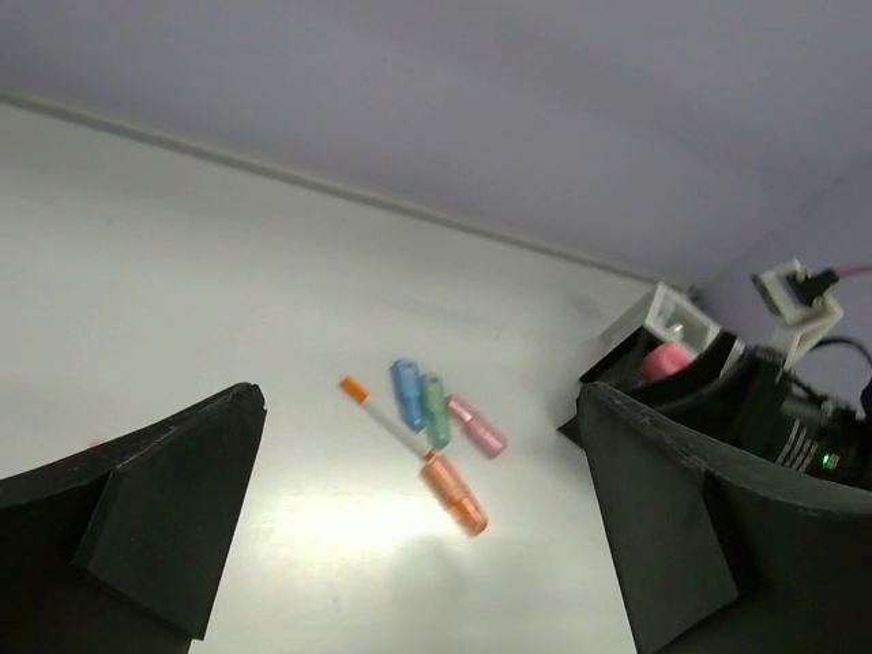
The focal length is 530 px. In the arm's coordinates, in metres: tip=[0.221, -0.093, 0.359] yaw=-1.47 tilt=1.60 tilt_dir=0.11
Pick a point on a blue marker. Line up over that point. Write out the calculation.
Blue marker: at (403, 371)
Going straight down, the gripper lands at: (233, 637)
Error right in the picture ~ 0.117 m
Error up in the picture ~ 0.269 m
Picture right, in the arm's axes = (cos(yaw), sin(yaw)) = (cos(-1.47), sin(-1.47)) = (0.101, -0.995)
Picture up, in the arm's axes = (-sin(yaw), cos(yaw)) = (0.995, 0.101)
Move = error right * picture right + error up * picture up = 0.117 * (0.101, -0.995) + 0.269 * (0.995, 0.101) = (0.279, -0.089) m
Goal = tip + move = (0.221, -0.093) + (0.279, -0.089) = (0.500, -0.182) m
Length of the move = sqrt(0.279**2 + (-0.089)**2) = 0.293 m
Already lined up (within 0.02 m)? 0.293 >= 0.02, so no
